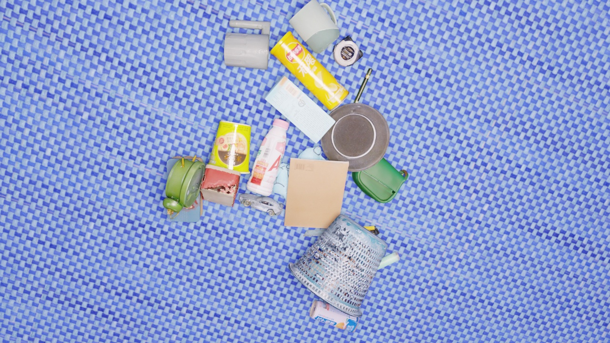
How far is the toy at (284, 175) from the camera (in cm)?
115.7
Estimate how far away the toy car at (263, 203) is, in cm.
116.6
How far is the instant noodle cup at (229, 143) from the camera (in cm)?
110.6
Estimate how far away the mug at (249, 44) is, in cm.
106.6
